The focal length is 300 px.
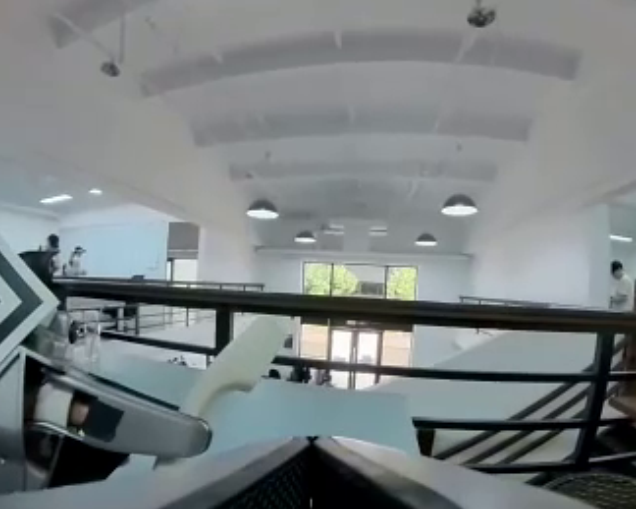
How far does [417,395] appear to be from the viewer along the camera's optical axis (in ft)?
6.875

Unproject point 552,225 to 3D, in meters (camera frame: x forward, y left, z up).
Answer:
(3.579, -3.282, 0.500)

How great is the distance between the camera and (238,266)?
6636mm

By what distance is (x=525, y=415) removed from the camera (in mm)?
1965

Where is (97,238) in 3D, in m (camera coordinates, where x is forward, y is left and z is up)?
(5.807, 4.969, 0.480)

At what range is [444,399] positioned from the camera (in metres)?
2.081

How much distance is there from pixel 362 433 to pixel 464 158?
5309 millimetres

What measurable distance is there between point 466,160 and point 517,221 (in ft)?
4.442

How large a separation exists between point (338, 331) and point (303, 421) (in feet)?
22.489

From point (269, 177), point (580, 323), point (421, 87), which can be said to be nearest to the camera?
point (580, 323)

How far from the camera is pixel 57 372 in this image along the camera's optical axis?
0.121m

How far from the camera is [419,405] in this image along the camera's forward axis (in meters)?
2.080

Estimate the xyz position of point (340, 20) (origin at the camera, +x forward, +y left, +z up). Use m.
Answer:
(2.781, -0.242, 2.484)

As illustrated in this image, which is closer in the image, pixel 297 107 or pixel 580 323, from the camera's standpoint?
pixel 580 323

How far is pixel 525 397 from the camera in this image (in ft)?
6.646

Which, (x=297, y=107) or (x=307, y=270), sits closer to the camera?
(x=297, y=107)

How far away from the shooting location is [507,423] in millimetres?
823

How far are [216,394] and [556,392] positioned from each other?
2.938 m

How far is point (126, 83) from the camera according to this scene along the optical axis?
339.9 cm

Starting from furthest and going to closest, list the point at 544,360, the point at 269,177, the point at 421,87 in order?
1. the point at 269,177
2. the point at 421,87
3. the point at 544,360

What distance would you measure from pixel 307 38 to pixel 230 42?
0.881 metres

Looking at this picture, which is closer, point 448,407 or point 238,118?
point 448,407

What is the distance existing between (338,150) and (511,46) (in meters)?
3.074
